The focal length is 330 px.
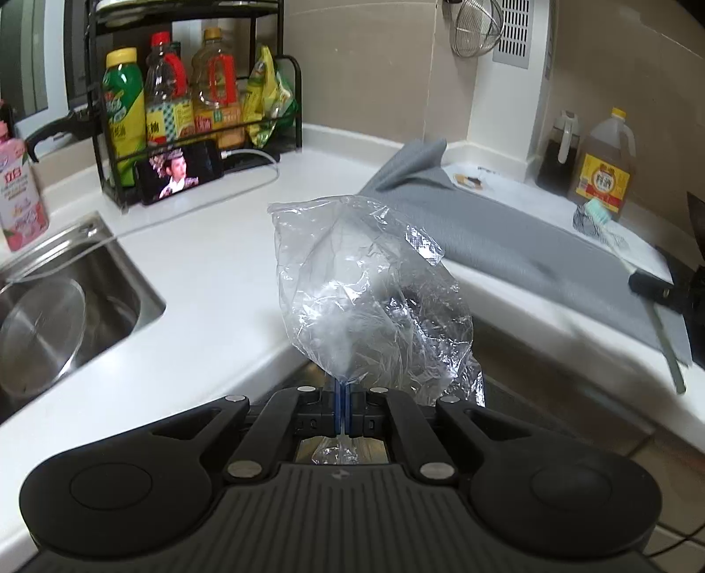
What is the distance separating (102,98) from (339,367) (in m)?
0.544

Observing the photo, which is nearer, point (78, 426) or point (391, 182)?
point (78, 426)

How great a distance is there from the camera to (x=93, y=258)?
1.173 ft

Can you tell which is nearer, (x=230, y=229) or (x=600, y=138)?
(x=230, y=229)

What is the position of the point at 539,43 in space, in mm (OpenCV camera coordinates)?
(396, -515, 436)

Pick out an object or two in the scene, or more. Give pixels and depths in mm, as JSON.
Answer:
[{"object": "grey mat", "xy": [520, 246], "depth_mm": 372}, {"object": "large jug", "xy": [601, 165], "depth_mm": 507}, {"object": "steel sink", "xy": [74, 282], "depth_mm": 321}, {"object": "white counter", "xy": [211, 264], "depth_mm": 338}, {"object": "strainer", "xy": [477, 29], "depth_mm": 414}, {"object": "dark cruet", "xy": [557, 154], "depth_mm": 569}]

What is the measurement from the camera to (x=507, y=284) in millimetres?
332

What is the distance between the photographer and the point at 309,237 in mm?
162

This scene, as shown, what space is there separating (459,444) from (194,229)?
16.36 inches

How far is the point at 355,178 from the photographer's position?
21.81 inches

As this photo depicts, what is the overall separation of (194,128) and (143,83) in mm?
137

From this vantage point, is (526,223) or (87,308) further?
(526,223)

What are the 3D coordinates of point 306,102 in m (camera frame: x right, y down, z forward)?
(-0.087, -0.419, 0.628)

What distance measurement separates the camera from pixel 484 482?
53 millimetres

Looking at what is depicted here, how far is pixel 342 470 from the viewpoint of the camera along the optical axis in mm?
61

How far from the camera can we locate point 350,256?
0.163m

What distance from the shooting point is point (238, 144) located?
560mm

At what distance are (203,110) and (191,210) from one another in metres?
0.211
